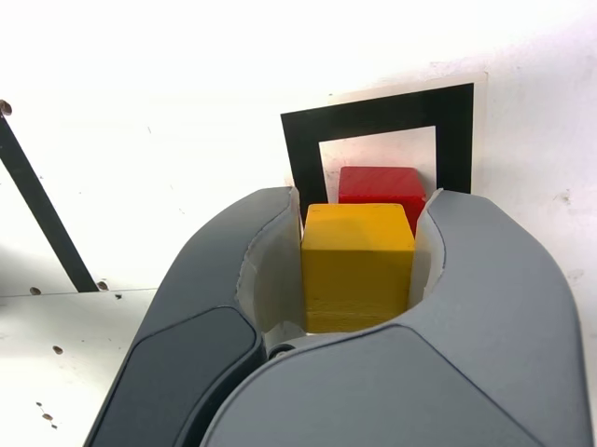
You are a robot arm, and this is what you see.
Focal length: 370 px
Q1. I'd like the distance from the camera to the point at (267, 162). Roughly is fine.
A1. About 0.21m.

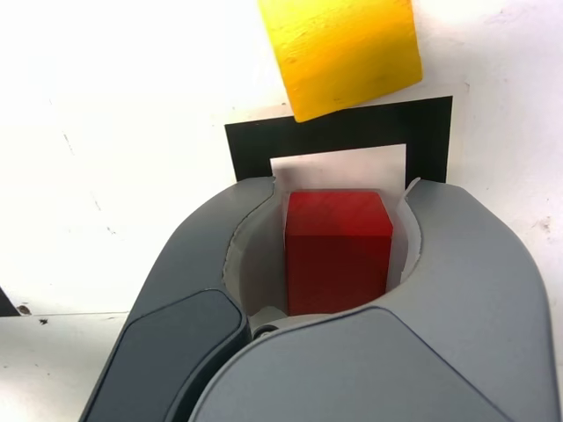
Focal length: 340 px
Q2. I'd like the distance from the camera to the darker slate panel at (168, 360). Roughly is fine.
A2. About 0.06m.

